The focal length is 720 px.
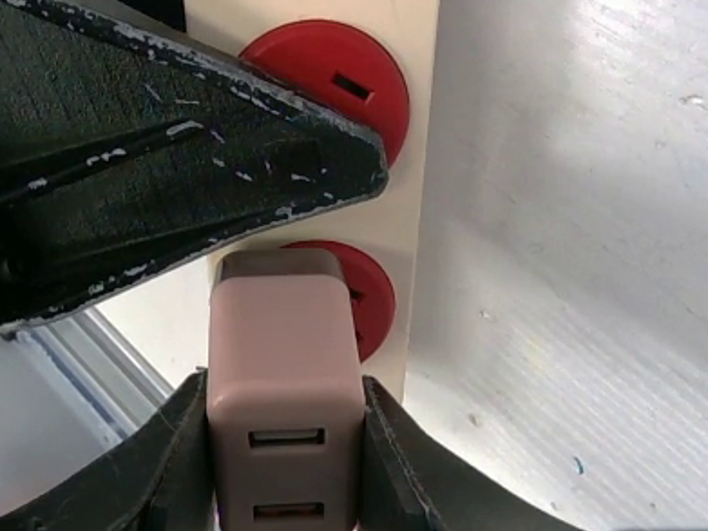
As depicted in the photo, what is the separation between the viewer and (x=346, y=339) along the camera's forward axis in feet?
0.412

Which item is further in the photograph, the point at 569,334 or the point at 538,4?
the point at 569,334

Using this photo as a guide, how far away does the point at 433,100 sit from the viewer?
178mm

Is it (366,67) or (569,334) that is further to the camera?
(569,334)

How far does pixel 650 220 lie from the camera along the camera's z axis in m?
0.158

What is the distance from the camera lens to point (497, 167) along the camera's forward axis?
17.4cm

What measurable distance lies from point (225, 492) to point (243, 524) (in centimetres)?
1.3

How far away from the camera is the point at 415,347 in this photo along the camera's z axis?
0.214m

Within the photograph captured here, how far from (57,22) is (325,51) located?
46 millimetres

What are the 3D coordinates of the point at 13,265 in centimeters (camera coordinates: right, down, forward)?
(-6.4, 0.0, 12.9)

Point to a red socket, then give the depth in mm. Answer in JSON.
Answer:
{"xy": [372, 308], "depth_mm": 156}

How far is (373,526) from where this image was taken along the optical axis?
7.1 centimetres

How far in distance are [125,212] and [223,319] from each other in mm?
27

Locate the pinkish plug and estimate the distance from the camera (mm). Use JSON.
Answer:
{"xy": [281, 446], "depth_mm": 116}

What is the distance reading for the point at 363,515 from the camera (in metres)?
0.076

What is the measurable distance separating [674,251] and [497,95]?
5.2 cm

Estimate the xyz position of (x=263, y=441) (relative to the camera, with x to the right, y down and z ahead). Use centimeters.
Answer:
(-1.3, 2.5, 10.1)

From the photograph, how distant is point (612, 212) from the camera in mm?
162

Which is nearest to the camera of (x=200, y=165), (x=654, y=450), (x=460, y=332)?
(x=200, y=165)
